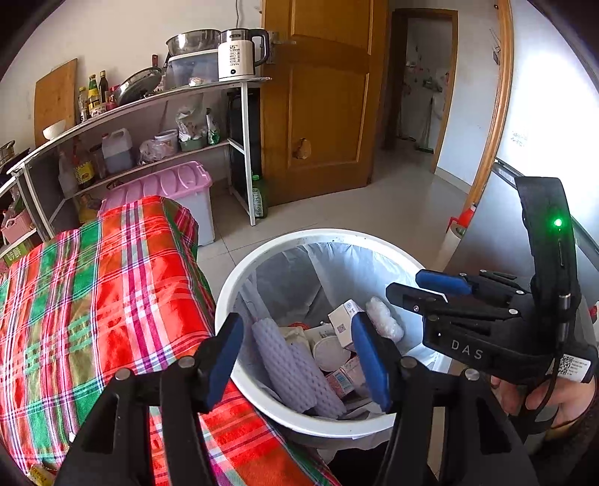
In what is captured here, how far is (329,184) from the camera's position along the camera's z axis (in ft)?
4.597

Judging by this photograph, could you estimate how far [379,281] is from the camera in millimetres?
297

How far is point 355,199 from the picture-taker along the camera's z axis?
4.694 ft

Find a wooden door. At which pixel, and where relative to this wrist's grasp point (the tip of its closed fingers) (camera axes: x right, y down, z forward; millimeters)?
(318, 93), offset (115, -880, 838)

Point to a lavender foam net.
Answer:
(295, 374)

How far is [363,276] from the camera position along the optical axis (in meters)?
0.310

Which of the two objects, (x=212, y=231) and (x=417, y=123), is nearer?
(x=212, y=231)

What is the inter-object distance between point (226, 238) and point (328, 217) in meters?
0.555

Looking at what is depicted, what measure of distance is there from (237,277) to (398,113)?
3.002 meters

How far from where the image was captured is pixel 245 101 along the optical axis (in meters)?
0.748

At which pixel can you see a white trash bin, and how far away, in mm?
[239,276], 238 mm

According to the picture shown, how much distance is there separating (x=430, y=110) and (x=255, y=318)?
3843 millimetres

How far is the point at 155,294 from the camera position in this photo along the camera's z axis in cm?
21.4

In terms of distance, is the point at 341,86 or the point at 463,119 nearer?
the point at 341,86

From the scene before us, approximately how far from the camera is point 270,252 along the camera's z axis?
0.275 meters

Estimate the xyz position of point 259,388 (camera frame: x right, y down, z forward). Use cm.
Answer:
(-2.8, 9.9, 15.4)

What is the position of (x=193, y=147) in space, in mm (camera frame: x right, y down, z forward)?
(-516, -552, 981)

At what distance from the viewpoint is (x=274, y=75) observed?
0.820 m

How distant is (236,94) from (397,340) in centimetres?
133.3

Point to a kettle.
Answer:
(239, 52)

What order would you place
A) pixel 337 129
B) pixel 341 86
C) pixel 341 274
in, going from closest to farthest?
1. pixel 341 274
2. pixel 341 86
3. pixel 337 129

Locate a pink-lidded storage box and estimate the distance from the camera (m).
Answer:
(176, 187), 0.826 m

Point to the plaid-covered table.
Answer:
(93, 284)
